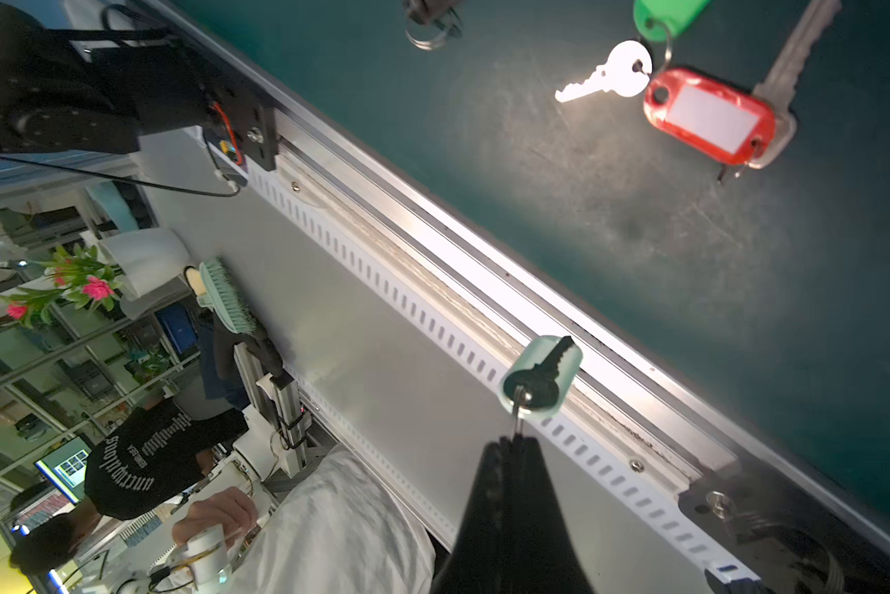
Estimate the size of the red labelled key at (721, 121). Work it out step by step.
Real size ≈ 5.0 cm
Opposite edges: (648, 85), (767, 144)
Size in pixels = √((767 - 648)² + (144 - 85)²) = 133 px
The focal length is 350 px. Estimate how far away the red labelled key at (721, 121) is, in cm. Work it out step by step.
Depth = focal length × real size / size in pixels = 350 × 5.0 / 133 = 13.2 cm
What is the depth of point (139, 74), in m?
0.271
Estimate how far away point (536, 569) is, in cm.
5.7
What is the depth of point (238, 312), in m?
0.528
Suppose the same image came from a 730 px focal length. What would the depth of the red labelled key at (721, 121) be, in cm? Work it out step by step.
Depth = focal length × real size / size in pixels = 730 × 5.0 / 133 = 27.4 cm
